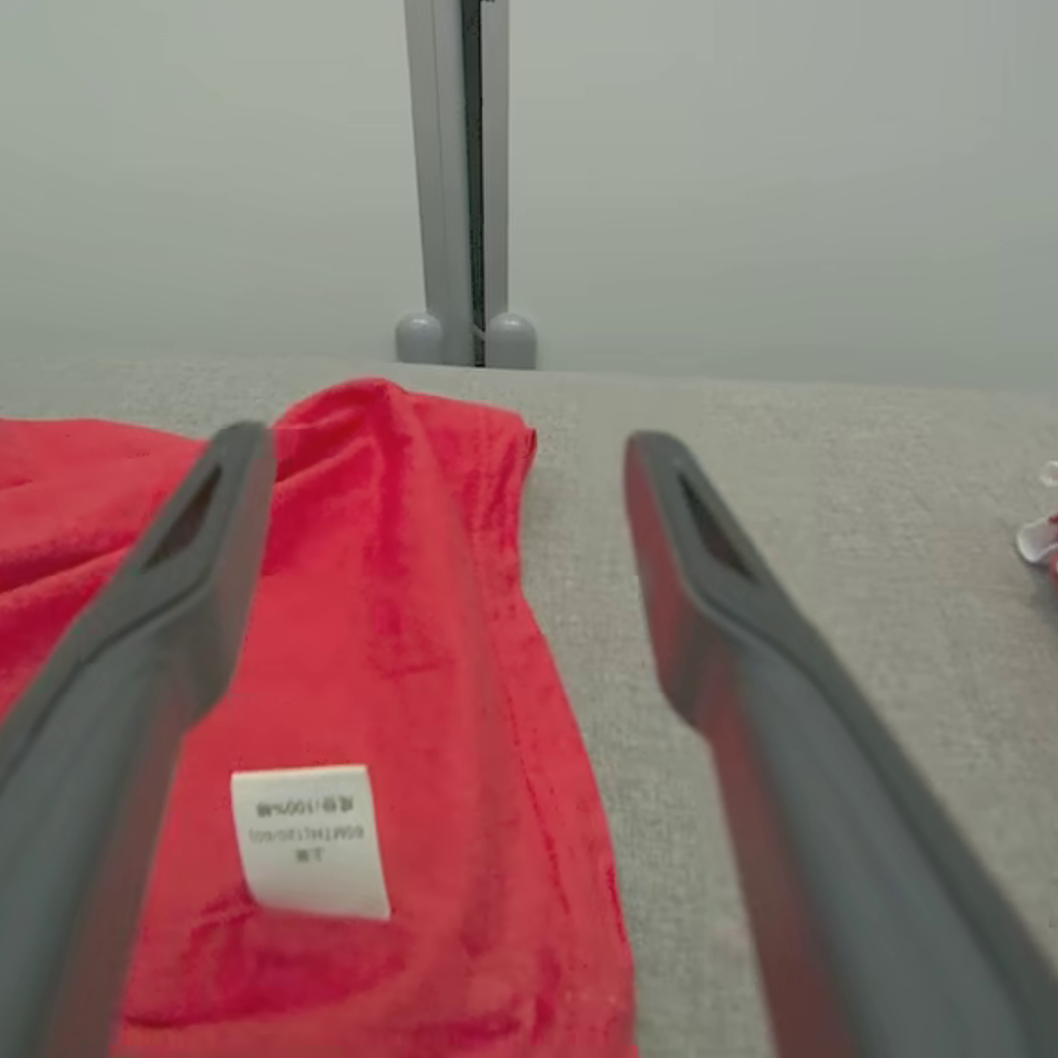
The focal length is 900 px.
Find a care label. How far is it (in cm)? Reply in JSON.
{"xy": [303, 805], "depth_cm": 15.6}
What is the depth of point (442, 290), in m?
0.676
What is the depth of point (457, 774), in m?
0.188
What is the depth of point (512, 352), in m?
0.685
